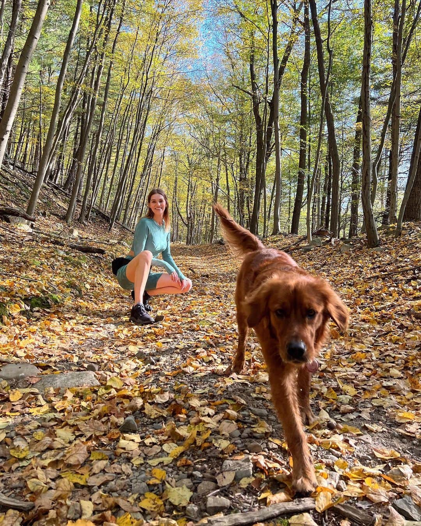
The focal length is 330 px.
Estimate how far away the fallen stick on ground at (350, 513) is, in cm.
171.2
